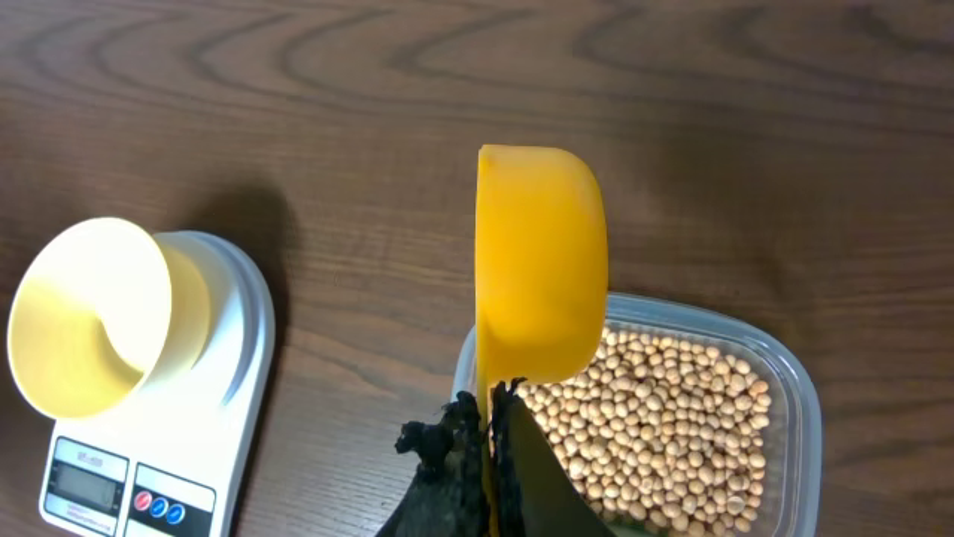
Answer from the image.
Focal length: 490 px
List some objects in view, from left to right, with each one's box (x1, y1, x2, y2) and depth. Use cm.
1. yellow plastic bowl: [7, 218, 209, 419]; 32.3 cm
2. white kitchen scale: [39, 231, 274, 537]; 32.0 cm
3. clear plastic container: [452, 294, 823, 537]; 20.7 cm

